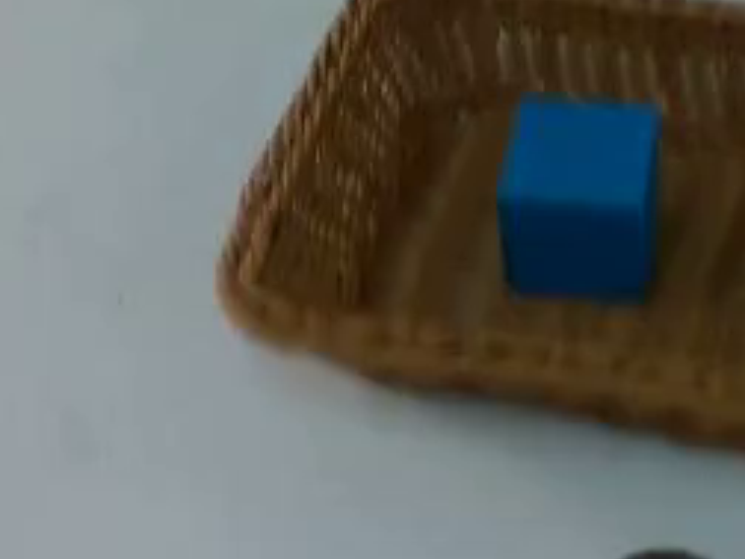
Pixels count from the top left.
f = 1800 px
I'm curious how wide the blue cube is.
roughly 52 mm
